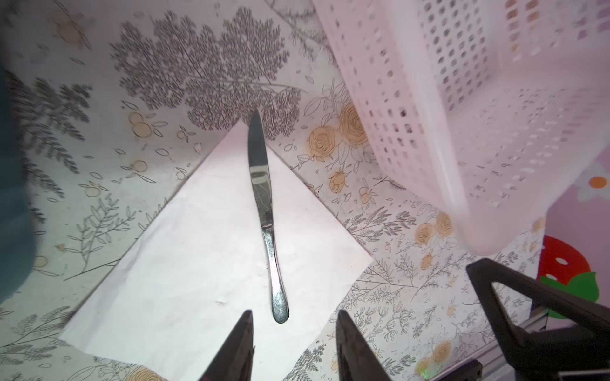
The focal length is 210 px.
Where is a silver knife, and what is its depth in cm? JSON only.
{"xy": [262, 204], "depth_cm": 18.7}
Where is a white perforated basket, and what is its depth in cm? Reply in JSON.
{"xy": [429, 98], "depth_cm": 9.8}
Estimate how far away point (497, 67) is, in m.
0.25
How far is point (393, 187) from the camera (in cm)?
23.8
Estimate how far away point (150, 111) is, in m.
0.15
